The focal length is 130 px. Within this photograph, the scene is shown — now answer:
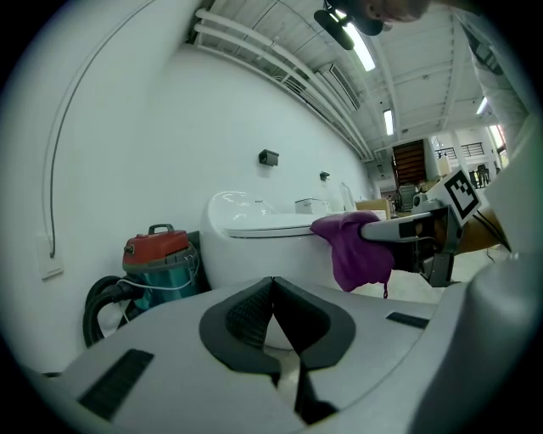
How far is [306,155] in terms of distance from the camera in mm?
1734

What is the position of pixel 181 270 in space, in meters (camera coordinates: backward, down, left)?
(-0.400, 0.205, 0.326)

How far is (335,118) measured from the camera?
7.652ft

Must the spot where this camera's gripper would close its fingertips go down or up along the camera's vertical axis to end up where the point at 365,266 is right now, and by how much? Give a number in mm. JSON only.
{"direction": "down", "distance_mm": 28}

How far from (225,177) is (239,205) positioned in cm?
43.5

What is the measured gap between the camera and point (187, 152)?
2.610ft

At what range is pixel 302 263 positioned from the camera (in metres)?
0.26

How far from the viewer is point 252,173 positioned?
3.717ft

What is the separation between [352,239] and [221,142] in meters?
1.16

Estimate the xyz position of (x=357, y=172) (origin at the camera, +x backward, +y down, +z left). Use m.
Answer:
(-3.565, -1.381, -2.791)

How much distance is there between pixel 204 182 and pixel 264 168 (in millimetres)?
600

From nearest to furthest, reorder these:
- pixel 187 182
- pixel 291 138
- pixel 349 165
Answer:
pixel 187 182
pixel 291 138
pixel 349 165

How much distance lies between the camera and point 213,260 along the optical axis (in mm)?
410

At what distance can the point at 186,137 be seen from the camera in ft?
2.59

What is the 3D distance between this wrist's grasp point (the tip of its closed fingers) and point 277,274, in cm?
17.4

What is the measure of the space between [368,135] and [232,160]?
4.70 meters

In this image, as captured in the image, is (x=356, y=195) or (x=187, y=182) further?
(x=356, y=195)

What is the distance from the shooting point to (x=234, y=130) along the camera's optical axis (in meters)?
1.05

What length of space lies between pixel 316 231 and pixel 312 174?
1.76 meters

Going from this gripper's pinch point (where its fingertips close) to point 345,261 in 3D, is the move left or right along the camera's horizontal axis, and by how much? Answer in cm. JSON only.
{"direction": "right", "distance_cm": 11.4}

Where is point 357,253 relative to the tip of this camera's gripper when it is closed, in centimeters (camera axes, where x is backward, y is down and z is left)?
(-6.7, 0.8, -13.0)

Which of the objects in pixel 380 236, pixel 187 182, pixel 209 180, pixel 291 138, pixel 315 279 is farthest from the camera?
pixel 291 138

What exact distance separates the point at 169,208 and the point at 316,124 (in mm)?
2753

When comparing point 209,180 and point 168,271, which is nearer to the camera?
point 168,271

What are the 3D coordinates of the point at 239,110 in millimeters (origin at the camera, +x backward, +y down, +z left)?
(-1095, -1084, 317)

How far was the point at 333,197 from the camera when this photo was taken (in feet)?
7.02

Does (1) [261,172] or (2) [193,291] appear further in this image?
(1) [261,172]
